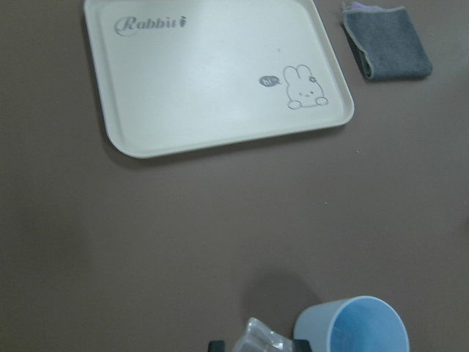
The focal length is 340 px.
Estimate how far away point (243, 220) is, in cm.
36.3
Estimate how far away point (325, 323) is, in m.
0.29
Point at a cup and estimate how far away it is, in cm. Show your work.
Pixel: (357, 324)
Opposite edges: (295, 324), (403, 324)
Span in pixels = 403 − 295 = 108 px
Real span ≈ 9.7 cm
Distance = focal length × real span ÷ span in pixels = 340 × 9.7 ÷ 108 = 30.5 cm
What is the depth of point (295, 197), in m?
0.39
